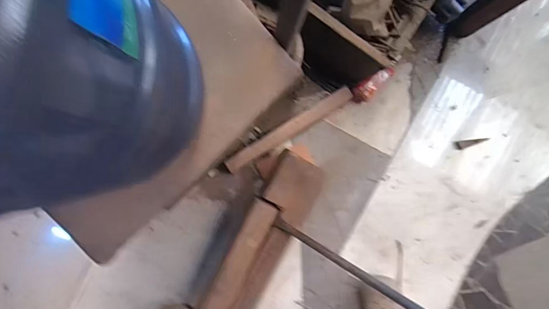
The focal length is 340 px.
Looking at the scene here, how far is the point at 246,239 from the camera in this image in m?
0.83

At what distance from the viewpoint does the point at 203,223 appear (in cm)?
95.4

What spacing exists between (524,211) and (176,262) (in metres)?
0.99

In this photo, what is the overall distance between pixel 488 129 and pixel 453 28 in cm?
30.1

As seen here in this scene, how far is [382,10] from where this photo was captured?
65.6 centimetres

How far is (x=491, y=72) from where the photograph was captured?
0.95m

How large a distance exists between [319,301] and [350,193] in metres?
0.32

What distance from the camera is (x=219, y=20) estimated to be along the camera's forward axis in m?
0.48

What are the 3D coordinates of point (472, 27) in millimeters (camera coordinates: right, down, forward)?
(527, -340, 893)

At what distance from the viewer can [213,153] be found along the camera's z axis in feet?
1.58

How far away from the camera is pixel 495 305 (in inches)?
37.30

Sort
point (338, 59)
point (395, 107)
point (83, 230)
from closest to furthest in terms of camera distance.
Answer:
point (83, 230), point (338, 59), point (395, 107)

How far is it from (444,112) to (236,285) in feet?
2.40

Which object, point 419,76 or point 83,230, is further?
point 419,76

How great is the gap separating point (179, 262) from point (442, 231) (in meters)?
0.75

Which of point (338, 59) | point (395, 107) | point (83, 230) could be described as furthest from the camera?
point (395, 107)

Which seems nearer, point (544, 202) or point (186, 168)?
point (186, 168)

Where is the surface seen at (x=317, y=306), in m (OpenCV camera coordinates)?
(0.121, 0.427, 0.953)

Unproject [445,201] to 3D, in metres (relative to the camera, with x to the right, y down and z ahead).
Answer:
(0.486, 0.135, 0.954)

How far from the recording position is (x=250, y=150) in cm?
93.8

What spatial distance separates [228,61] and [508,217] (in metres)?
0.92

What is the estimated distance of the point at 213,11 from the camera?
47.8 cm

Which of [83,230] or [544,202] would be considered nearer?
[83,230]
